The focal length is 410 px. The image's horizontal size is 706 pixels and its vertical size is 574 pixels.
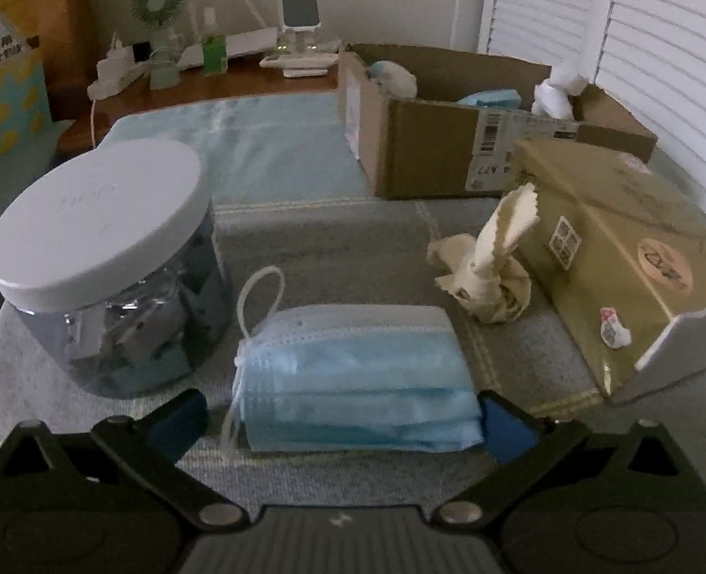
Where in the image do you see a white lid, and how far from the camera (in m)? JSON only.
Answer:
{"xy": [110, 253], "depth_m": 0.109}

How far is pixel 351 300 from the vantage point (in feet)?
0.629

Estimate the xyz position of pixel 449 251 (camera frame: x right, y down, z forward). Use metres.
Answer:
(0.047, -0.017, 0.196)

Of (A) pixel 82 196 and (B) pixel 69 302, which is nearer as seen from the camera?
(B) pixel 69 302

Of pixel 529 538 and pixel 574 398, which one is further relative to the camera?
pixel 574 398

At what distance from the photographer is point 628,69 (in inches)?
14.42

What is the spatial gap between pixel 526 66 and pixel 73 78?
74.9cm

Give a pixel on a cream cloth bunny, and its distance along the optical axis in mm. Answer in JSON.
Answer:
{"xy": [491, 269], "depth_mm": 155}

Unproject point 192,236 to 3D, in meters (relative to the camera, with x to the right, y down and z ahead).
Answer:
(-0.056, -0.018, 0.134)

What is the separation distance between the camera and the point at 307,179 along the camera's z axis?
0.875 ft

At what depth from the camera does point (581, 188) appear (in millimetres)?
162

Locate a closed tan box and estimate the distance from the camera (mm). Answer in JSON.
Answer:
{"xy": [636, 258], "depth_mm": 130}

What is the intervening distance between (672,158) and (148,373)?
0.507 metres

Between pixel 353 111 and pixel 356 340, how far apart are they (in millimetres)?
199

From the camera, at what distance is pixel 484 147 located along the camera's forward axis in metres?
0.227

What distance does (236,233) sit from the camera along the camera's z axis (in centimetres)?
22.4

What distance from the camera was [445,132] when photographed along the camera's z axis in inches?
8.53

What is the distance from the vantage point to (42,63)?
1.666 feet

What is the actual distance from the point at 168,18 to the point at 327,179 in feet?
1.857

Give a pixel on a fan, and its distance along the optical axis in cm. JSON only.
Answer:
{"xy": [156, 6], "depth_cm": 51.5}
